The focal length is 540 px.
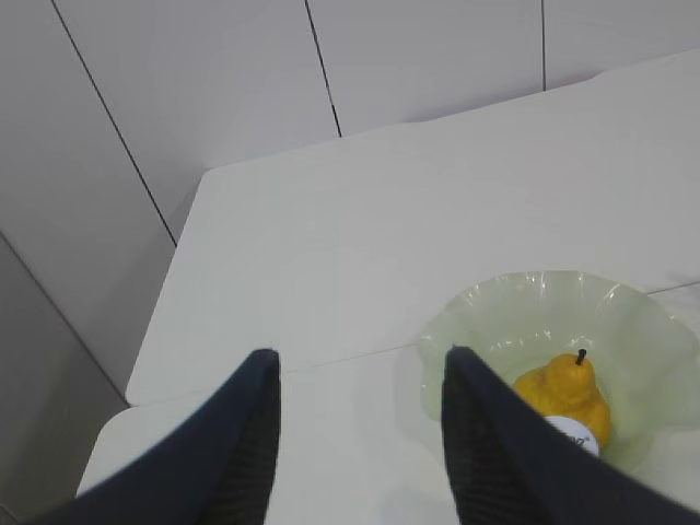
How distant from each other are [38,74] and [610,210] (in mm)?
946

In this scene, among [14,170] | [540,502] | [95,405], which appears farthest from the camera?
[95,405]

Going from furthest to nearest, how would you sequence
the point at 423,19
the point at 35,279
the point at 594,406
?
the point at 35,279
the point at 423,19
the point at 594,406

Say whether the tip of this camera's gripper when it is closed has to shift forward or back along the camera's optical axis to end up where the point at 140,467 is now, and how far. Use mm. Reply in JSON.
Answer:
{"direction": "back", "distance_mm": 47}

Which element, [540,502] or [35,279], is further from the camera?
[35,279]

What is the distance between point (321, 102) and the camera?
1023 mm

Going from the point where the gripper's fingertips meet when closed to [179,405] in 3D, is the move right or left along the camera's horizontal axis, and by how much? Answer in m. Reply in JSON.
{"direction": "left", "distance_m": 0.181}

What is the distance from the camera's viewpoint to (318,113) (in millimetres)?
1034

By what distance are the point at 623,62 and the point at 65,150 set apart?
42.25 inches

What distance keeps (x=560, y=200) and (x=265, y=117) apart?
1.869 ft

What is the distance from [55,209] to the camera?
109.1 cm

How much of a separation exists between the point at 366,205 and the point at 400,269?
7.10 inches

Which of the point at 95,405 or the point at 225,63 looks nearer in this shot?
the point at 225,63

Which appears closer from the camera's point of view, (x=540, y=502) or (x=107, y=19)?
(x=540, y=502)

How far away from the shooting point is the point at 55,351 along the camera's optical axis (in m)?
1.195

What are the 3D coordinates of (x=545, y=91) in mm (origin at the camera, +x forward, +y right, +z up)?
(1025, 369, 292)

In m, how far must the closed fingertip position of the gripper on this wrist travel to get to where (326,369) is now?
0.450

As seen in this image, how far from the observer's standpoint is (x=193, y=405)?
0.560 metres

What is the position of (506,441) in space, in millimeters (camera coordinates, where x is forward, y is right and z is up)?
(81, 23, -29)

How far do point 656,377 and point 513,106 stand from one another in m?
0.674

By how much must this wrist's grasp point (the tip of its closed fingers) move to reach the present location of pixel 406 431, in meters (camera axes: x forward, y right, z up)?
(0.356, 0.047, -0.133)

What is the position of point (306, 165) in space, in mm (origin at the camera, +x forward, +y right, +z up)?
(991, -81, 147)

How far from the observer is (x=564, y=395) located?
387 millimetres

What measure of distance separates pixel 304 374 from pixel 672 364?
331 mm

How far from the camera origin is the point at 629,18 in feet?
3.230

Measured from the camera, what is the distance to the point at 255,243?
802 mm

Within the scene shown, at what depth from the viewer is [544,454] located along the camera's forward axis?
77 mm
